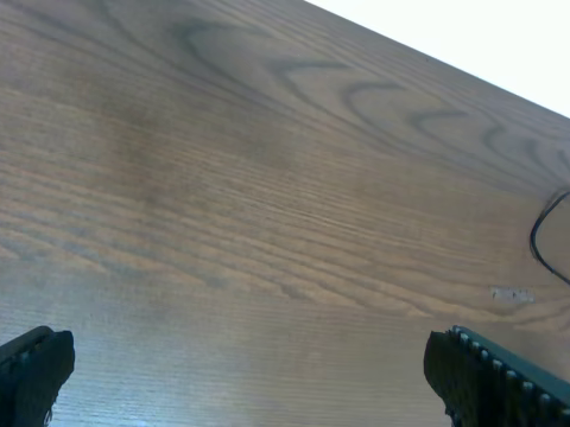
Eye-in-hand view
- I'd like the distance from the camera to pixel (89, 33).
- 35.0 cm.
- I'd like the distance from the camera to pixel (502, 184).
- 57.8 cm.
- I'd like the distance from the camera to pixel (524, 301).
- 56.1 cm.
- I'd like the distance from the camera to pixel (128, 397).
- 32.2 cm.
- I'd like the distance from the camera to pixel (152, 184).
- 35.6 cm.
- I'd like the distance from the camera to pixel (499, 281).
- 54.6 cm.
